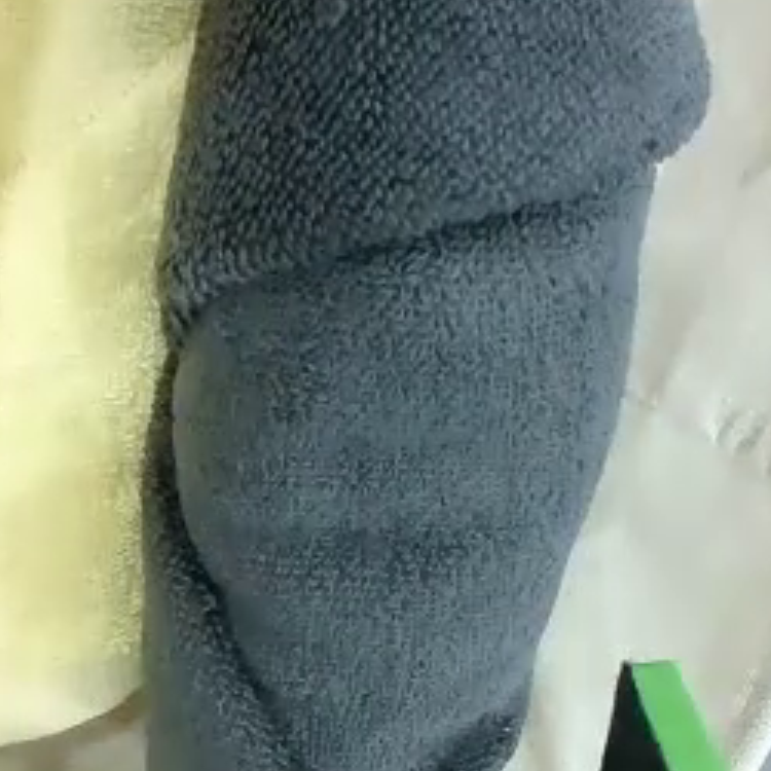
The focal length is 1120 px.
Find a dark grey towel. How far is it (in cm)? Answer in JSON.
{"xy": [402, 337], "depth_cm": 15.5}
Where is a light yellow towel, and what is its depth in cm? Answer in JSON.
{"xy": [16, 272], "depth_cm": 17.7}
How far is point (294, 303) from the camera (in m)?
0.159
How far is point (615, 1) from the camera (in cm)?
13.8
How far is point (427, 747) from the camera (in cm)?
19.1
